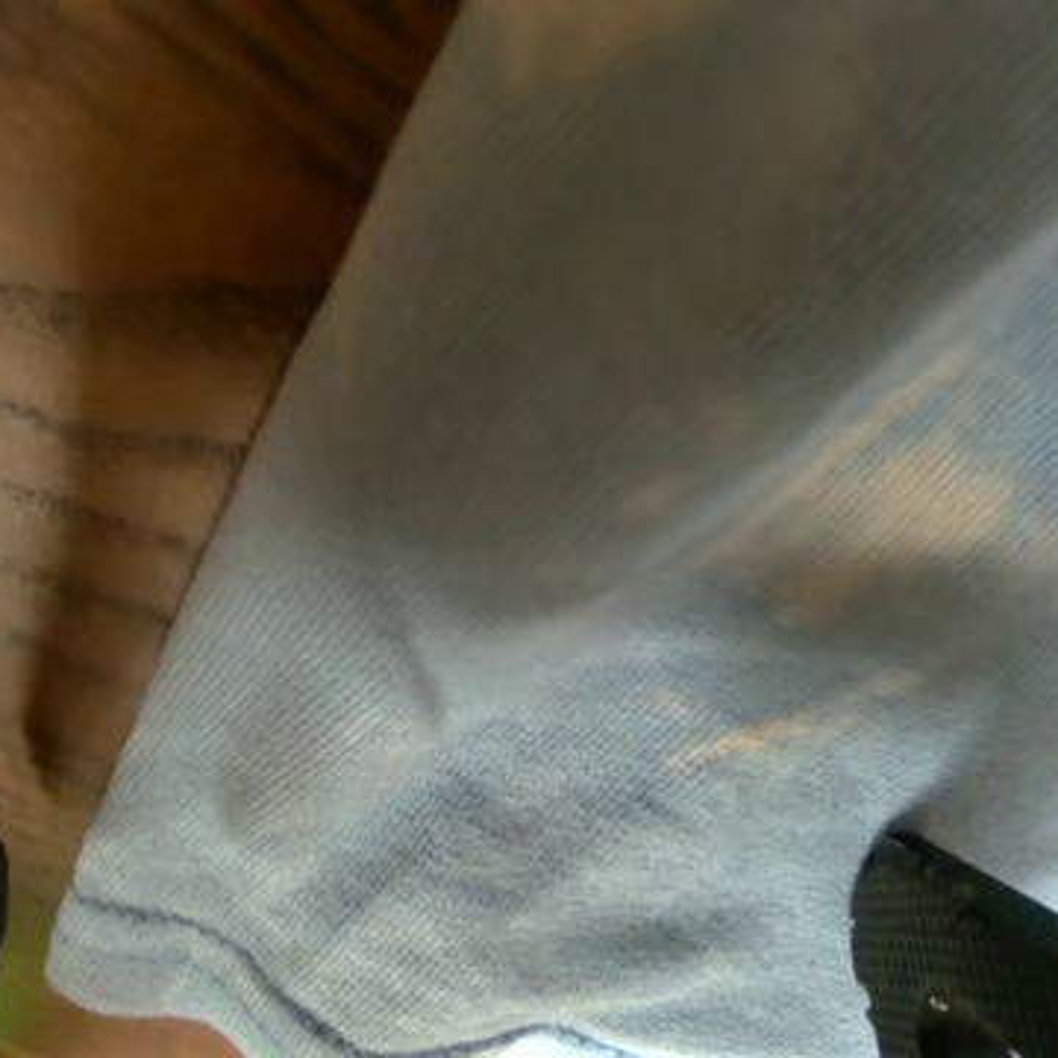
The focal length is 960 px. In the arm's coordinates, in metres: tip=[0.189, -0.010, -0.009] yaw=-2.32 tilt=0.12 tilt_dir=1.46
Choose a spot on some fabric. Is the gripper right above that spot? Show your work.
Fabric: at (803, 512)
Where the gripper would land: (432, 844)
Offset right in the picture ≈ 0.029 m
Offset up in the picture ≈ 0.041 m
Picture right, in the arm's axes = (cos(yaw), sin(yaw)) = (cos(-2.32), sin(-2.32)) = (-0.681, -0.732)
Picture up, in the arm's axes = (-sin(yaw), cos(yaw)) = (0.732, -0.681)
Move = offset right * picture right + offset up * picture up = 0.029 * (-0.681, -0.732) + 0.041 * (0.732, -0.681) = (0.010, -0.049) m
Target = tip + move = (0.189, -0.010) + (0.010, -0.049) = (0.199, -0.059) m
Distance to move = sqrt(0.010^2 + (-0.049)^2) = 0.050 m
Lined up (within 0.02 m)? 0.050 >= 0.02, so no
